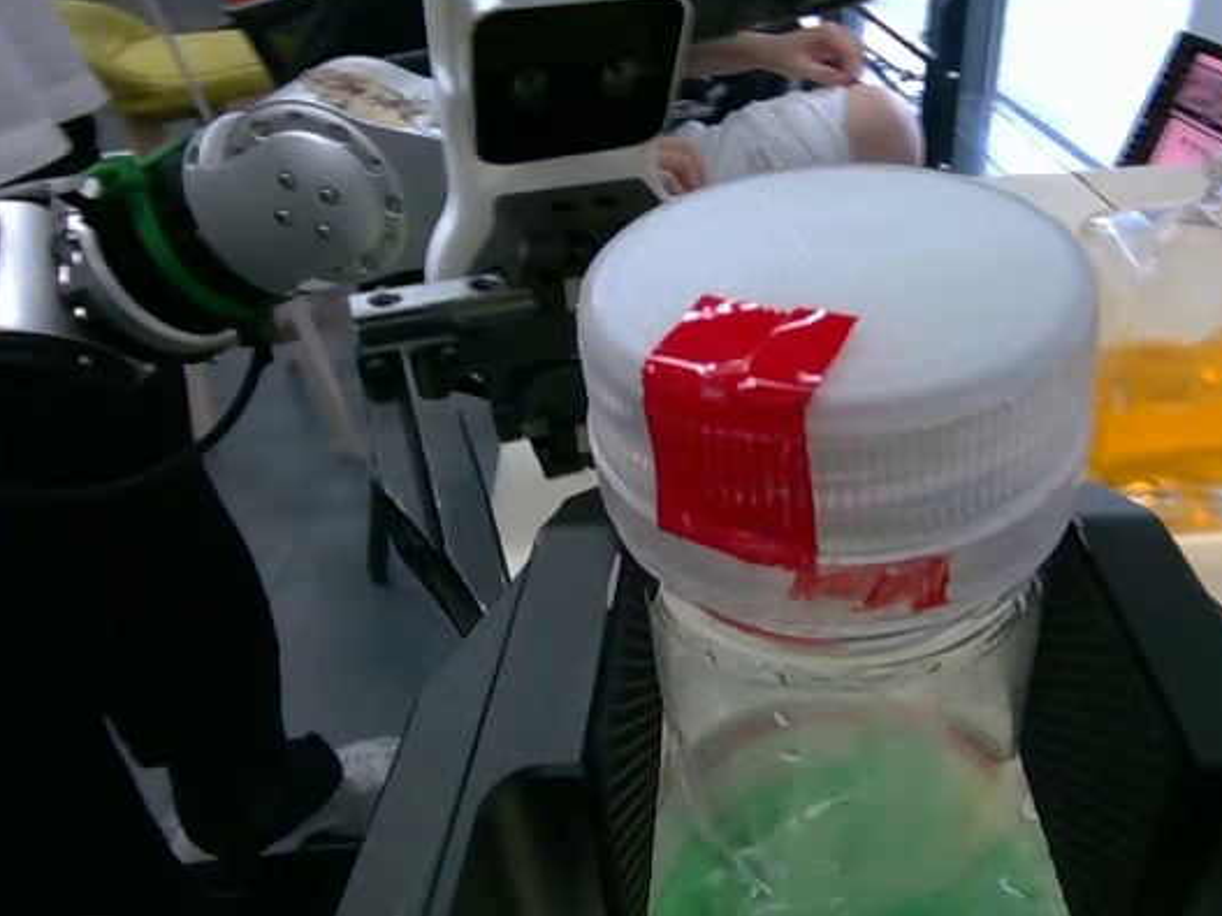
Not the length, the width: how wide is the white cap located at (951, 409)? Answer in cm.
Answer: 3.5 cm
